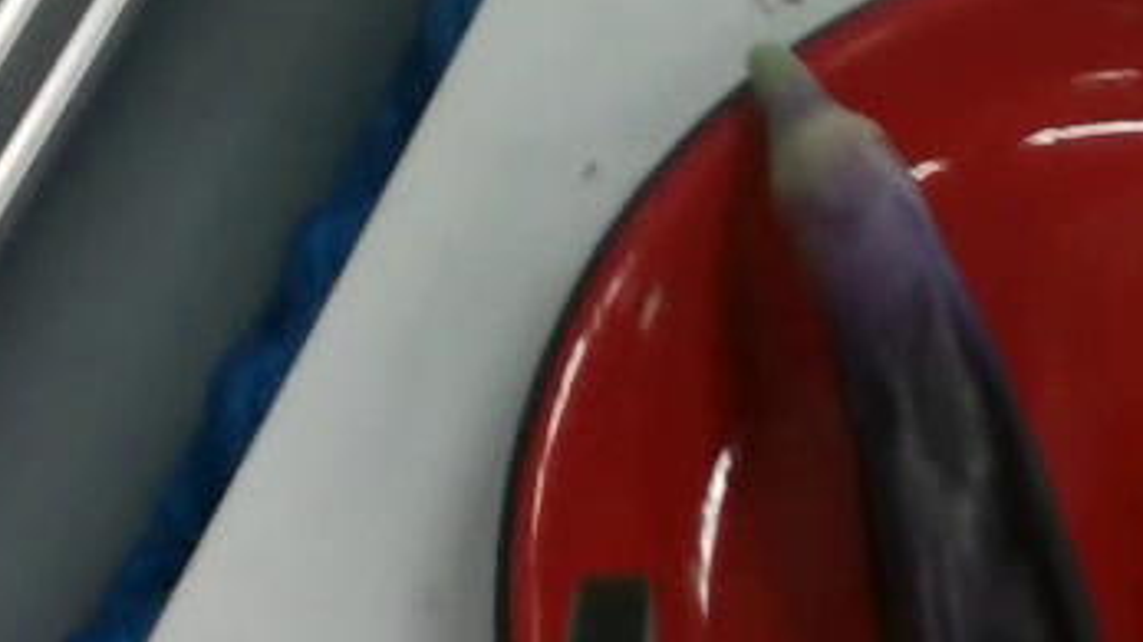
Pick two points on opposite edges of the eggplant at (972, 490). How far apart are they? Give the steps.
Actual size ≈ 2.9 cm
Endpoints: (868, 521), (1041, 470)
Apparent size = √((1041 - 868)² + (521 - 470)²) = 180 px
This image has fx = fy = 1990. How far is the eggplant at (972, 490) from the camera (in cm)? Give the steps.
Distance from the camera = focal length × actual size / apparent size = 1990 × 2.9 / 180 = 32.1 cm
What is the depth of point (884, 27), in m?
0.377
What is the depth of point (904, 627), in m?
0.316
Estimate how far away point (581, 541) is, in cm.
34.3
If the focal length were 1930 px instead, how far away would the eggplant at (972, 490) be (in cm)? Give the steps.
Distance from the camera = focal length × actual size / apparent size = 1930 × 2.9 / 180 = 31.1 cm
